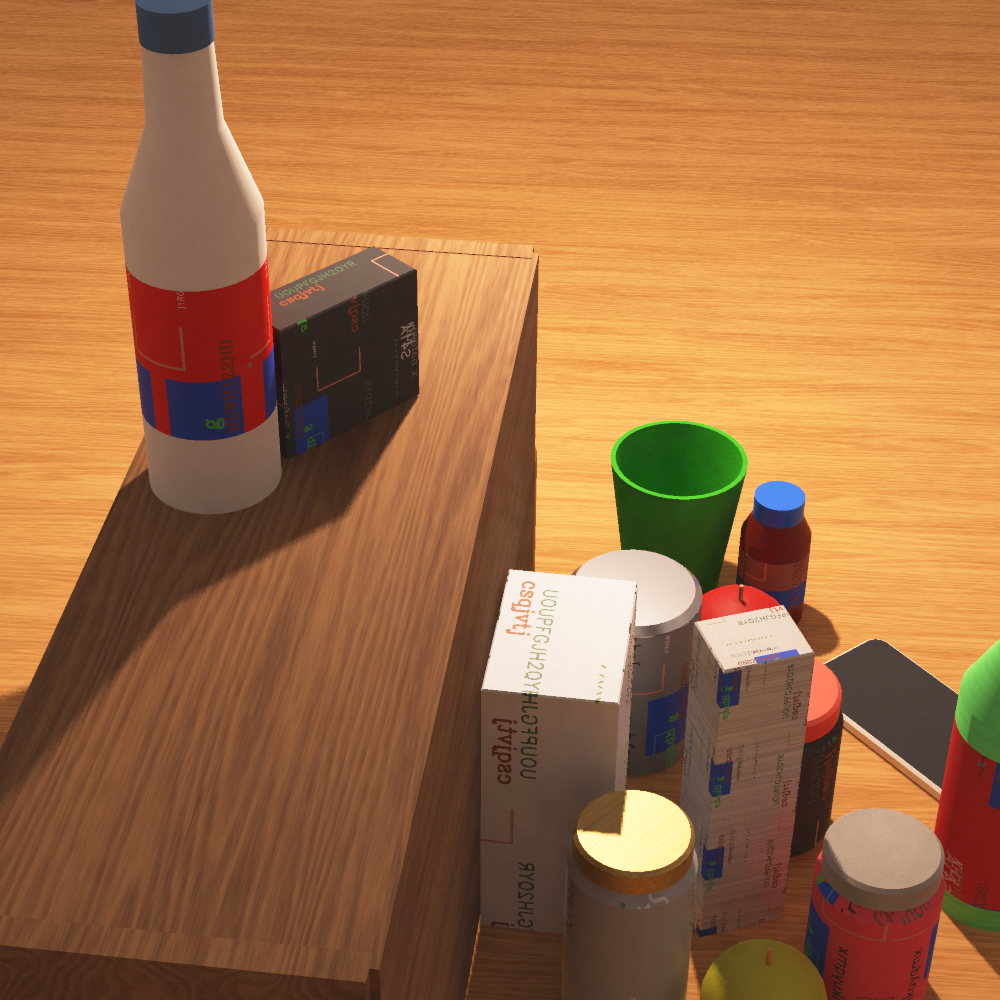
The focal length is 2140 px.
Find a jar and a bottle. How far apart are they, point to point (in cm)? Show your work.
Jar: at (629, 899), depth ≈ 98.0 cm
Bottle: at (198, 279), depth ≈ 88.3 cm
Offset across the image ≈ 33.0 cm
Depth offset = 98.0 - 88.3 = 9.7 cm
Straight-line distance = sqrt(offset across the image^2 + depth offset^2) = sqrt(33.0^2 + 9.7^2) = 34.4 cm
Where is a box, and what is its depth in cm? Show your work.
Location: (550, 734)
Opposite edges: (542, 931), (563, 575)
Apparent size = sqrt((563 - 542)^2 + (931 - 575)^2) = 357 px
Actual size ≈ 18.5 cm
Distance from the camera = focal length * actual size / apparent size = 2140 * 18.5 / 357 = 110.9 cm
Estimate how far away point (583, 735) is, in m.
1.015
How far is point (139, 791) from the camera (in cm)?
81.2
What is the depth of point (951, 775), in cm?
107.3
